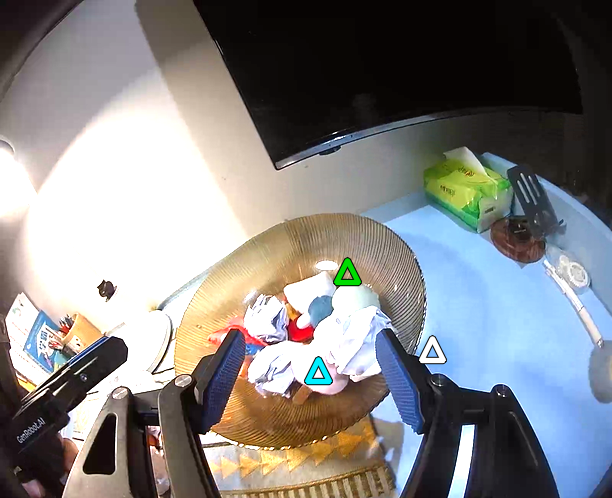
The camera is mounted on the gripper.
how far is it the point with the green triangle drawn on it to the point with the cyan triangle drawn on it 13.3cm
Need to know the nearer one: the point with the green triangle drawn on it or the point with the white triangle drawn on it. the point with the white triangle drawn on it
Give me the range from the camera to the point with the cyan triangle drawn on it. 19.2cm
